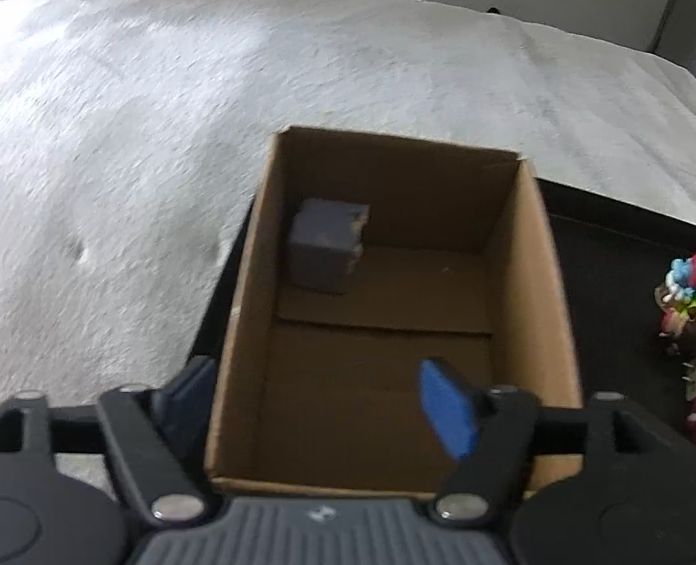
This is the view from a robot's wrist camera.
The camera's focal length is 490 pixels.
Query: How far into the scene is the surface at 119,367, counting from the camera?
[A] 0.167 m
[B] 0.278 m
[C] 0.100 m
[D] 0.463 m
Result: B
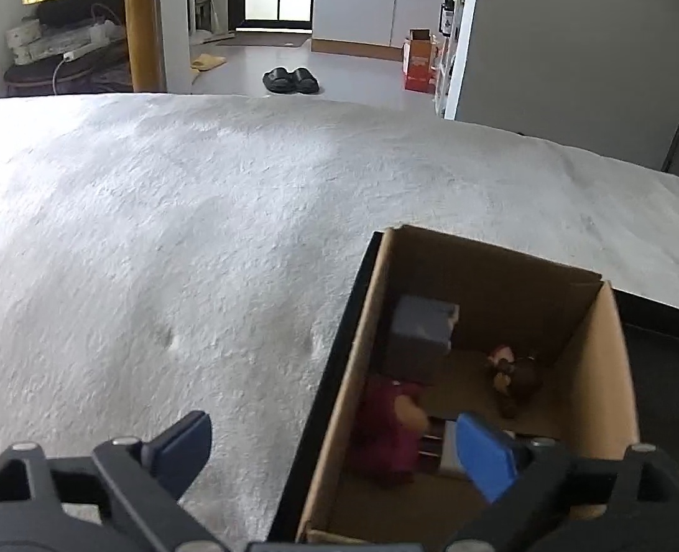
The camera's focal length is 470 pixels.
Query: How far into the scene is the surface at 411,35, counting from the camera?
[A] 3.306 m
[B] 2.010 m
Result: B
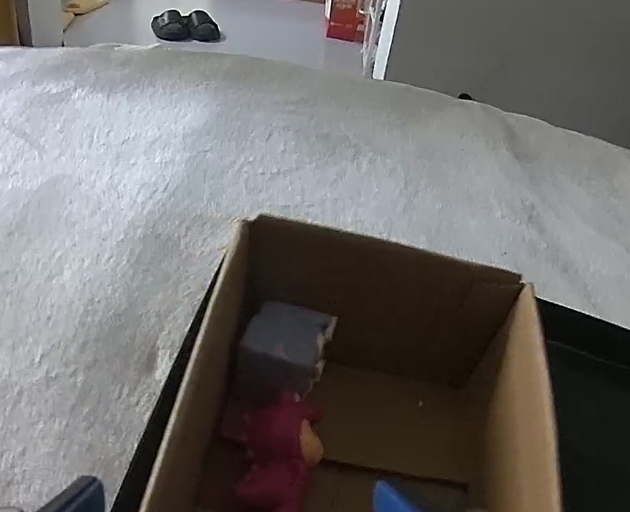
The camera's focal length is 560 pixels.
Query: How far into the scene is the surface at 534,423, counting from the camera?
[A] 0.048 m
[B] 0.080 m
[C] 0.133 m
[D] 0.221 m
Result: D
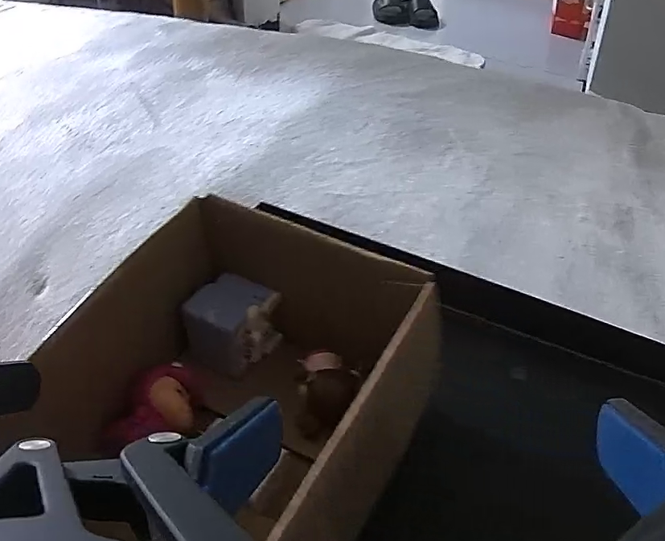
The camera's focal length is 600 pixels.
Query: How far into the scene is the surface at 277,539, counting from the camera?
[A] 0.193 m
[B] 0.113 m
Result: A
